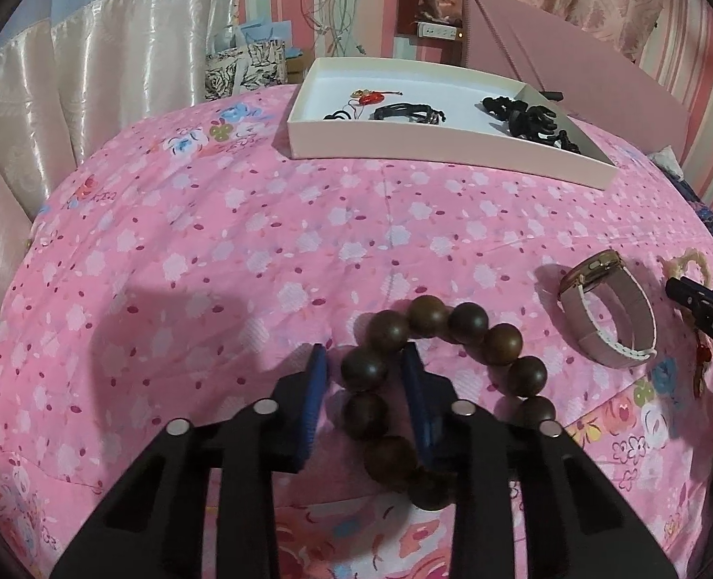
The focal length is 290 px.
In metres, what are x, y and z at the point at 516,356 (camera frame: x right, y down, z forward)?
(0.074, 0.032, 0.119)

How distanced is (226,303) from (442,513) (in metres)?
0.14

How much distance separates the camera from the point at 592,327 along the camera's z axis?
0.382ft

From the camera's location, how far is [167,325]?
13.0 centimetres

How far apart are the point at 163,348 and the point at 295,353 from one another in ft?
0.23

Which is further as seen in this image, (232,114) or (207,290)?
(232,114)

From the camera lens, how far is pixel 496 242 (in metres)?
0.17

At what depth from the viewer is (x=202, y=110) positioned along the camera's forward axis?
29.2 cm

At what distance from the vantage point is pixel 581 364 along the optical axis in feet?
0.40

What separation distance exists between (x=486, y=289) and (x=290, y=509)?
0.14m

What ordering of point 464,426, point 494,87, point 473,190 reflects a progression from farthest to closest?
point 494,87, point 473,190, point 464,426

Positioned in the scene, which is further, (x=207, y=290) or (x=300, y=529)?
(x=207, y=290)

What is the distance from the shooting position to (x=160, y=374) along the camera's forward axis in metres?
0.12

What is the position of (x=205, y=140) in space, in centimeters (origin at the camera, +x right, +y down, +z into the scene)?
(-14.3, -13.8, 22.5)

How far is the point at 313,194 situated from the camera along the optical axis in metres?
0.19

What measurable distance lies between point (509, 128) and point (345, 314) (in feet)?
0.93

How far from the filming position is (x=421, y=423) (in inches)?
2.87
